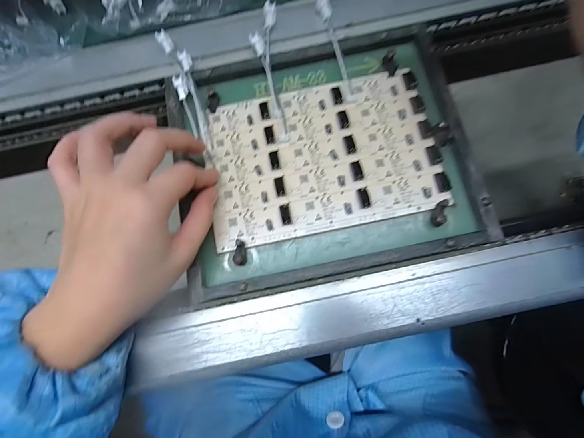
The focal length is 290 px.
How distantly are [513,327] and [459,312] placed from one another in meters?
0.392

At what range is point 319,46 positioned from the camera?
263 mm

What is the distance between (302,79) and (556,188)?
303mm

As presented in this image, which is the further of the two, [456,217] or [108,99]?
[108,99]

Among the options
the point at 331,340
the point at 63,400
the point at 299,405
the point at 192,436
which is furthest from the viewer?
the point at 192,436

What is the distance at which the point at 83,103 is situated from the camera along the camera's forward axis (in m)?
0.278

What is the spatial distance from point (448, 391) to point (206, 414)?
32.5cm

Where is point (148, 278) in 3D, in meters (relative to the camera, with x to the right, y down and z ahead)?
(-0.088, 0.037, 0.179)

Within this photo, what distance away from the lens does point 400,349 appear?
15.28 inches

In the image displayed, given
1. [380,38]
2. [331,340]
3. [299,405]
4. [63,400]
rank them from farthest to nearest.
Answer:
[299,405], [380,38], [331,340], [63,400]

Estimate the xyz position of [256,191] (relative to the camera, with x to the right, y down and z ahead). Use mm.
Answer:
(-30, -24, 247)

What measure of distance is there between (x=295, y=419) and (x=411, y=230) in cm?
23.8

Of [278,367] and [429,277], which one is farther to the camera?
[278,367]

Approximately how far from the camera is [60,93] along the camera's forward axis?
0.268 metres

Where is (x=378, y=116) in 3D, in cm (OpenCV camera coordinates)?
(7.6, -9.0, 25.5)

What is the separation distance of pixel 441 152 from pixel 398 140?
37 millimetres

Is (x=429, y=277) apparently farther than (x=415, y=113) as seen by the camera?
No

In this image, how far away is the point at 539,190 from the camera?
1.089 feet

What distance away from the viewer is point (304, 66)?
0.876 ft

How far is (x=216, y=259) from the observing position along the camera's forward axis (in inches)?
9.33

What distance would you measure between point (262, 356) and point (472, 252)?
17.9 centimetres

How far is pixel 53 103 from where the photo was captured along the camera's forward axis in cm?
27.3

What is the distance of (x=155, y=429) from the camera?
17.27 inches
